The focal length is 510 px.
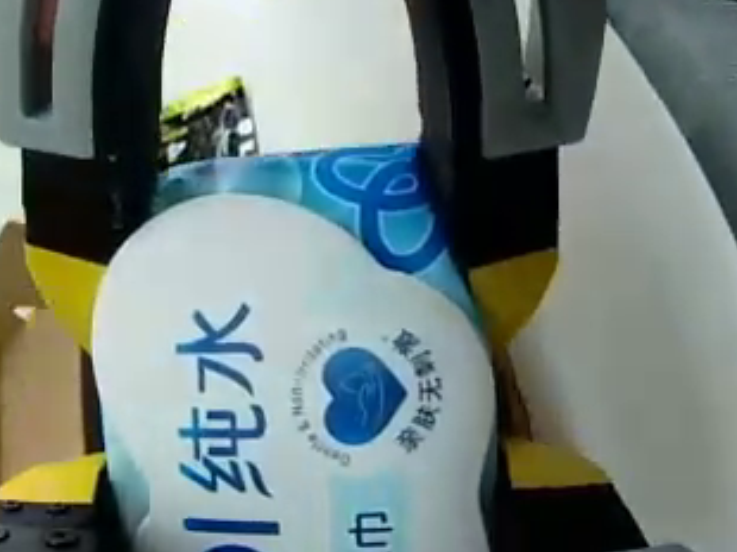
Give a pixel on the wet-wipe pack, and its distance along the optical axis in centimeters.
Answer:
[295, 455], 8.2 centimeters

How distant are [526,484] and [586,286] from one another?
0.174 m

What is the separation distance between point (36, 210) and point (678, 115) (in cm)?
34.9

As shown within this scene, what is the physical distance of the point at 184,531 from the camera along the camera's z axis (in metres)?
0.078

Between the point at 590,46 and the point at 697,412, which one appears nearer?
the point at 590,46

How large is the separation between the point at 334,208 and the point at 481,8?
4.4cm

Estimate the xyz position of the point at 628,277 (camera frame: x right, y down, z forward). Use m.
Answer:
(0.136, 0.003, 0.239)

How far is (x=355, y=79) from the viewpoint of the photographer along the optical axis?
0.307 meters

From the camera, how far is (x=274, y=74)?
0.321 meters

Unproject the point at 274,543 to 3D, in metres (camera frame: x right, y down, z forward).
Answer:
(-0.014, 0.047, 0.078)

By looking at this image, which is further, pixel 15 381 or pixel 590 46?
pixel 15 381

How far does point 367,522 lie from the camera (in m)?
0.080

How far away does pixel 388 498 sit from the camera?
0.081 m

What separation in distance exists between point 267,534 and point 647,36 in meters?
0.358

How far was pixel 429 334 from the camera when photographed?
3.50 inches

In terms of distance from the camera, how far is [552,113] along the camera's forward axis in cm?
7.9

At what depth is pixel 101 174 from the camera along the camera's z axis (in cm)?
7.8

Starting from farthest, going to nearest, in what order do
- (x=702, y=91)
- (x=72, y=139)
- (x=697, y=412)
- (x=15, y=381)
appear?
(x=702, y=91), (x=15, y=381), (x=697, y=412), (x=72, y=139)
